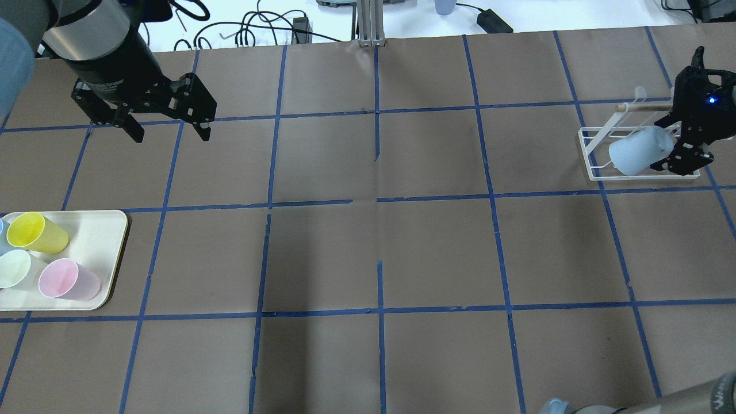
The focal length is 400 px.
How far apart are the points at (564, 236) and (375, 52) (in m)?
0.644
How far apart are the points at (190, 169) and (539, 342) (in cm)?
83.6
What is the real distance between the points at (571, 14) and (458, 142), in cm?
62.1
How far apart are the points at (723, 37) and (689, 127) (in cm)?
60.0
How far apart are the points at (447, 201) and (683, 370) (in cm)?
51.9
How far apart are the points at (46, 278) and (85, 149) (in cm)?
36.0
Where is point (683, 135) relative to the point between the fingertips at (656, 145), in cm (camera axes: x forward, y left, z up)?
-7.8, 1.1, 0.5
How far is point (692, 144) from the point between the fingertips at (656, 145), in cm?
8.9
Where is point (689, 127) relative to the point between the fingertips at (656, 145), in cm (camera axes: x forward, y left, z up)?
-8.8, 1.1, 1.6
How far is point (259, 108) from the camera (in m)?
1.003
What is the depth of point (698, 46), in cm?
104.0
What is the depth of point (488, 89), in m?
0.990
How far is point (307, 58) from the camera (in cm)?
106.7
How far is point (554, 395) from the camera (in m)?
0.710
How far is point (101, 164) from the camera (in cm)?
96.7
